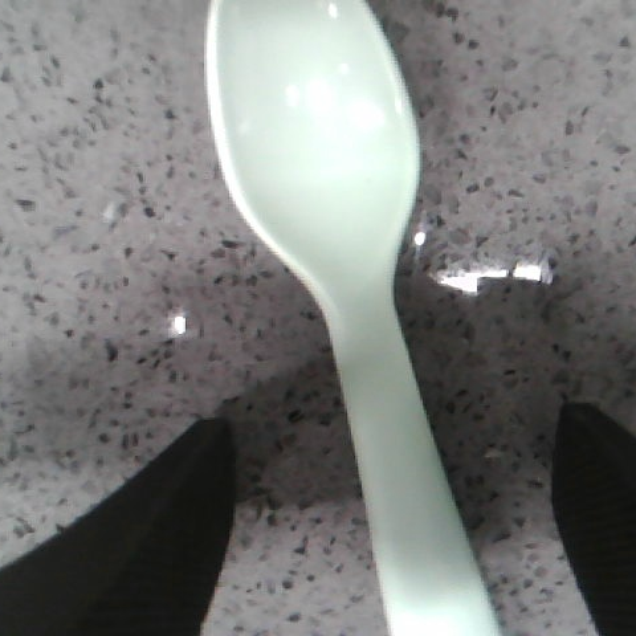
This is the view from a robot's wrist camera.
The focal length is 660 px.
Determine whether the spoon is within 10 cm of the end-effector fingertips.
yes
